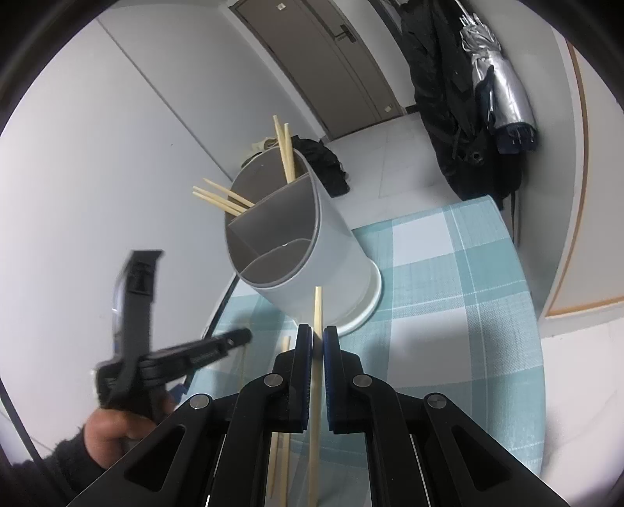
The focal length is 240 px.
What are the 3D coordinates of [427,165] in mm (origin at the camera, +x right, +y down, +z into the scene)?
(602, -581, 1137)

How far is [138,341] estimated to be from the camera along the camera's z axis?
0.439ft

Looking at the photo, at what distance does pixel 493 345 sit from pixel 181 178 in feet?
4.413

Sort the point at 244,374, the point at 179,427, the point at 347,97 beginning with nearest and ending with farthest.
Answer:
the point at 179,427
the point at 244,374
the point at 347,97

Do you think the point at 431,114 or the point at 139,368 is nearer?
the point at 139,368

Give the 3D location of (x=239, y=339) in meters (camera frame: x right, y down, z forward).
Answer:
(-0.087, 0.075, 0.247)

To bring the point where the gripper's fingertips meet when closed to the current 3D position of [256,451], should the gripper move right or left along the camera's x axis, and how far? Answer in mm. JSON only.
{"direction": "left", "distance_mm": 17}

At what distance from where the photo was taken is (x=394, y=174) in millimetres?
1241

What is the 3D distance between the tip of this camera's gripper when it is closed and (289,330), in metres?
0.176

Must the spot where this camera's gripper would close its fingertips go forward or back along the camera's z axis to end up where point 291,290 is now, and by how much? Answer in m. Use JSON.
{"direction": "forward", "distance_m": 0.066}

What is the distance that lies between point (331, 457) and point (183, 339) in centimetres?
104.4

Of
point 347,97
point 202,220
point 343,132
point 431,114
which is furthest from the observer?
point 343,132

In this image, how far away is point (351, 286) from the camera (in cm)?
21.8

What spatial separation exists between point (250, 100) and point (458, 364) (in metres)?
2.073

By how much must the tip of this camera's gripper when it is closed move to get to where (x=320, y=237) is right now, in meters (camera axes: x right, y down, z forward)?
(0.000, -0.061, 0.050)

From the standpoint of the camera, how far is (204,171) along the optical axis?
3.818ft

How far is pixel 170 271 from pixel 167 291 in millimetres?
92

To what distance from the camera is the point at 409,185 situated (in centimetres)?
109.8

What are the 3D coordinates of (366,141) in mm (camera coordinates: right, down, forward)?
(413, -1119, 1840)

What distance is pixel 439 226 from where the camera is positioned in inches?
10.64

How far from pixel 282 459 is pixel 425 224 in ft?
1.034

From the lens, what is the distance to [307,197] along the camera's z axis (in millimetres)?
203

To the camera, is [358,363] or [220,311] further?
[220,311]

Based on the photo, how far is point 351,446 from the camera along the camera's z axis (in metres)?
0.162

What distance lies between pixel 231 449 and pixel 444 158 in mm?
495

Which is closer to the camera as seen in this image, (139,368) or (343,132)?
(139,368)

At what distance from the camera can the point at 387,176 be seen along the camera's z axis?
1.271m
